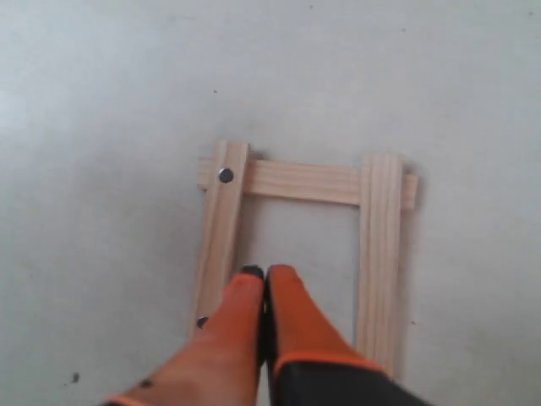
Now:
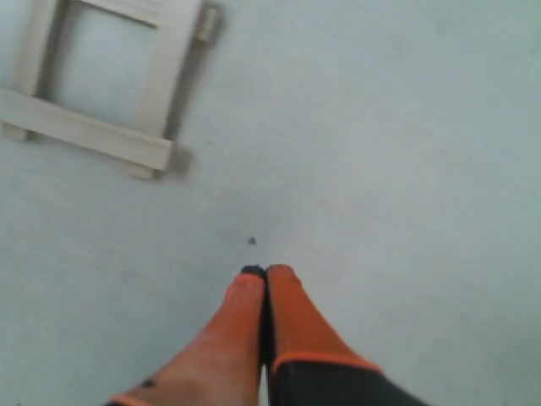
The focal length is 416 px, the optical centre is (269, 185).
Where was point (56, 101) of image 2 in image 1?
hidden
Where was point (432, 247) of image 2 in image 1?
out of view
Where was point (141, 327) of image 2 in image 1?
out of view
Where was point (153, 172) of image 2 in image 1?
hidden
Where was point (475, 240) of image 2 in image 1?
out of view
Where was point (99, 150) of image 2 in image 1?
hidden
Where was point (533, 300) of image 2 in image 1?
out of view
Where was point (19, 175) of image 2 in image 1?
hidden
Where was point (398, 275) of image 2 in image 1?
out of view
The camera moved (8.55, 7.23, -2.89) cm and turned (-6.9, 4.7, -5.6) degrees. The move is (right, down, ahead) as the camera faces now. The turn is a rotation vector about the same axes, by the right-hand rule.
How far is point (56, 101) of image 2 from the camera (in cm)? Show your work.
Same point in image 1: hidden, so can't triangulate
Estimated depth ~ 24.5 cm
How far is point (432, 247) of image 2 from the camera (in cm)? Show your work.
Same point in image 1: out of view, so can't triangulate
Estimated depth ~ 24.2 cm
